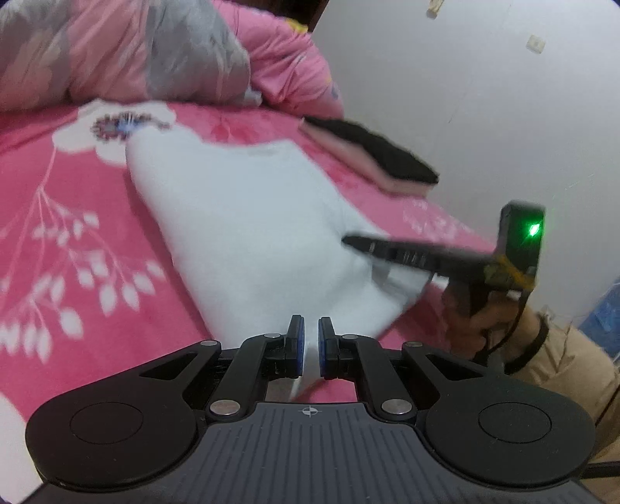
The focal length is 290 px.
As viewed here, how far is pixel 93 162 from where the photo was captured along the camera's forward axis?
0.25 metres

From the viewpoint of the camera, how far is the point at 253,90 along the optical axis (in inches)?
26.24

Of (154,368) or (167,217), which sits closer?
(154,368)

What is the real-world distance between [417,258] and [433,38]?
5.154 feet

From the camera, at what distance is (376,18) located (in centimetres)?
130.6

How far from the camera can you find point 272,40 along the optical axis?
596 mm

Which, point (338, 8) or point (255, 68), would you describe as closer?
point (255, 68)

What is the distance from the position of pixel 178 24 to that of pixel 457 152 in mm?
1265

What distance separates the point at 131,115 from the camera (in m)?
0.38

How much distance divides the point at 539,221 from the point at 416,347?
179 mm

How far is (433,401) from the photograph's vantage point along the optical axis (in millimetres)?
65

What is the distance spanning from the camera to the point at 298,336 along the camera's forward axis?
11.4 centimetres

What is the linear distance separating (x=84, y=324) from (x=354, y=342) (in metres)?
0.15

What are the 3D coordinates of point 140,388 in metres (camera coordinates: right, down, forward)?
(-0.045, 0.035, 0.061)

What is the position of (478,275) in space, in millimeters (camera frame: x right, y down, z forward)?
(135, 17, 206)

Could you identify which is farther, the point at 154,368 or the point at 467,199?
the point at 467,199

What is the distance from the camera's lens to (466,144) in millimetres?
1164

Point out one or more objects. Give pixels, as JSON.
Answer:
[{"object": "white garment", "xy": [248, 240]}]
